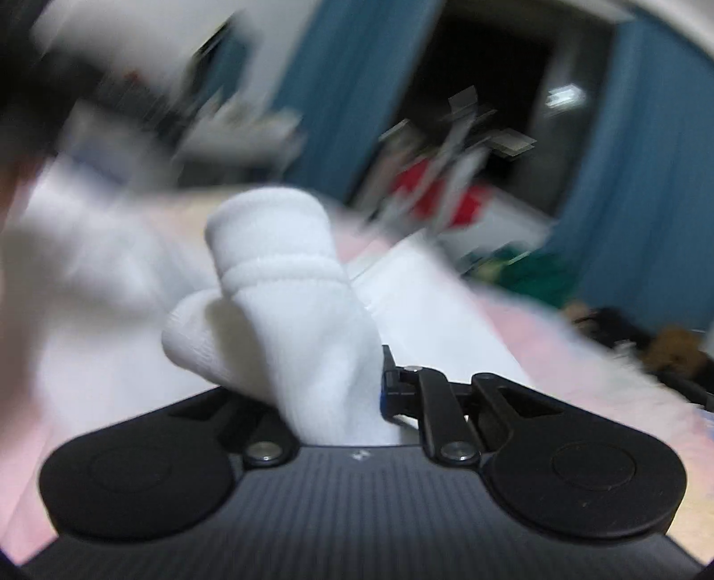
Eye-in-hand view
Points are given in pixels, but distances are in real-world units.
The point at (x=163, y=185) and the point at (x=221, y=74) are 80.8 centimetres apart.
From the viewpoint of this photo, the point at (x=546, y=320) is 55.3 centimetres away.
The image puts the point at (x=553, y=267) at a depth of 134.9 centimetres.
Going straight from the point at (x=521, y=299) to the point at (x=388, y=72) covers 144.7 centimetres.
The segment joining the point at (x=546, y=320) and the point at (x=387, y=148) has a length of 81.8 centimetres.
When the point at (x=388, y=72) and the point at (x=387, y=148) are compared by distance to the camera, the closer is the point at (x=387, y=148).
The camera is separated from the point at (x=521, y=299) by 116.1 centimetres.
